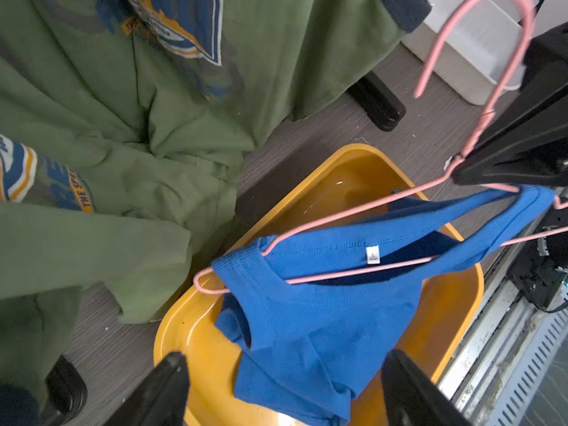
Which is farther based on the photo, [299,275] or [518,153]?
[299,275]

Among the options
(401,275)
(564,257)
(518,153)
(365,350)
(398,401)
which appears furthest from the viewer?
(564,257)

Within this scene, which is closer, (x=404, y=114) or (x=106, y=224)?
(x=106, y=224)

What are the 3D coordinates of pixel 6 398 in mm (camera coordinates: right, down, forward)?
(-85, 53, 92)

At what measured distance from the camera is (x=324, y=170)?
369 mm

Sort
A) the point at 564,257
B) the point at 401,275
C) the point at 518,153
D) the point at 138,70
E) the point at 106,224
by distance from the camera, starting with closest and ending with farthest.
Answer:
1. the point at 106,224
2. the point at 518,153
3. the point at 401,275
4. the point at 138,70
5. the point at 564,257

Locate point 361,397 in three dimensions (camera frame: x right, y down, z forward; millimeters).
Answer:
(93, 206, 365)

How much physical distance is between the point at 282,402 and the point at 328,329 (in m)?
0.092

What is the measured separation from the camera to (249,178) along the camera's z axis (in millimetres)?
420

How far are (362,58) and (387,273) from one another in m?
0.168

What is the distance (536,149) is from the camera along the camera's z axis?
19.1 cm

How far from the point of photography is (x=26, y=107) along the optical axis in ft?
0.852

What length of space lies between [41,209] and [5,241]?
1.07 inches

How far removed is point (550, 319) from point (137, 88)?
0.646 metres

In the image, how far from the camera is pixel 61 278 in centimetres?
11.8

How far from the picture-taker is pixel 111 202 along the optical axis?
297mm

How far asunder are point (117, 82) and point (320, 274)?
274mm

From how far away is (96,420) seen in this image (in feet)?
1.037

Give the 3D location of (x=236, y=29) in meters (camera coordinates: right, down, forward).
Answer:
(-0.033, -0.119, 0.200)

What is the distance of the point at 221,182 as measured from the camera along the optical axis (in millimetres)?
350

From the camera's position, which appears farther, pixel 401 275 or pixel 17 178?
pixel 401 275

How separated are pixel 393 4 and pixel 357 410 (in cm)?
37.9

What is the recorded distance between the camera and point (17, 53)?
0.236m
